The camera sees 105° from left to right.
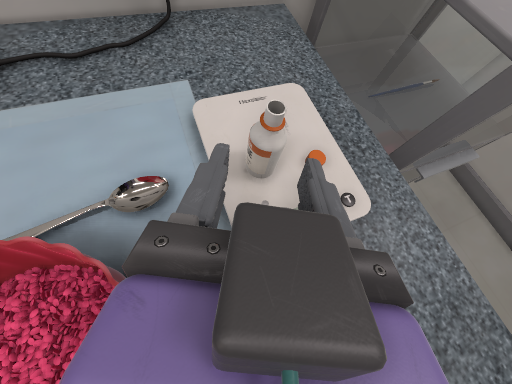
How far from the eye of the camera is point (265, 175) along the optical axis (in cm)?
22.3

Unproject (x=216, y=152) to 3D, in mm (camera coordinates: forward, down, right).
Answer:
(133, -27, -27)

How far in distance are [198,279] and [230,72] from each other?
33.9cm

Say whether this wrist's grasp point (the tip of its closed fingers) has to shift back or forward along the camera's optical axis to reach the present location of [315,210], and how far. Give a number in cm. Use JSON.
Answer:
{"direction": "back", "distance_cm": 4.8}

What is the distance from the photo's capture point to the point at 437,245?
247mm

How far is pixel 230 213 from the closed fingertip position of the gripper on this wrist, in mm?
79

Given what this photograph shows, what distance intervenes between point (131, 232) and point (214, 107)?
0.600ft

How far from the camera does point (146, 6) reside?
34.3 cm

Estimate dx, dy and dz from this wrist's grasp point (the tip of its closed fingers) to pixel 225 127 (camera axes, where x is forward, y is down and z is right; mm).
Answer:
(96, -63, -47)

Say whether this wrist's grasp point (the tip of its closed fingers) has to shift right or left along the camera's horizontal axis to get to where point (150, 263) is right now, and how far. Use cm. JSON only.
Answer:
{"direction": "left", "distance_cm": 4.0}

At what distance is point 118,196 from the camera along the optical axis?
214mm

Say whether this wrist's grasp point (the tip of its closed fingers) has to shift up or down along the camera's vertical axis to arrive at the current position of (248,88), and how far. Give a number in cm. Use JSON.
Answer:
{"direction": "up", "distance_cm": 14.2}

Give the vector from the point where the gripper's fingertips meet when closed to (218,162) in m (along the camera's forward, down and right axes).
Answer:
(-0.031, 0.002, -0.032)

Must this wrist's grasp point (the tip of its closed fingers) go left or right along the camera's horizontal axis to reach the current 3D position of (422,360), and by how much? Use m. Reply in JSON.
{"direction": "right", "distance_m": 0.037}

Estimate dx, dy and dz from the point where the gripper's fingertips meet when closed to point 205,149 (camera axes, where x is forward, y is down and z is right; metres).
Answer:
(0.082, -0.031, -0.069)

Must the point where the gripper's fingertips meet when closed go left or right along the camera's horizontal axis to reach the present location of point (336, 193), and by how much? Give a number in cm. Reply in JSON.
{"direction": "right", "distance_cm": 4.1}

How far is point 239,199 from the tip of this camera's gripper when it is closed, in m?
0.073

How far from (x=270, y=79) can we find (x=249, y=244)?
340 millimetres

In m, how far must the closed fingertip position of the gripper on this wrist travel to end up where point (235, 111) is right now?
0.144

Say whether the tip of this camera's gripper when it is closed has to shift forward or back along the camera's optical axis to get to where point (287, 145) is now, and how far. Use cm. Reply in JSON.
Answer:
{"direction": "forward", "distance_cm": 9.7}
